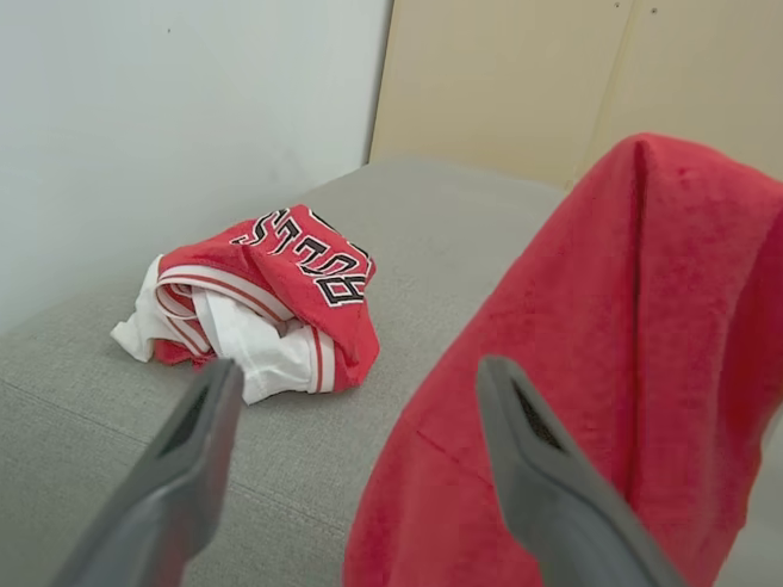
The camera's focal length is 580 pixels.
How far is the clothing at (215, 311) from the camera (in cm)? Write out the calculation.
True size ≈ 20.1 cm
Edge pixels: (114, 326), (365, 291)
Size in pixels = √((365 − 114)² + (326 − 291)²) = 253 px
Distance = focal length × true size ÷ size in pixels = 580 × 20.1 ÷ 253 = 46.1 cm
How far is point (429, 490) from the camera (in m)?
0.208
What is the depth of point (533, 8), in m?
1.364
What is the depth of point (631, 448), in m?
0.184
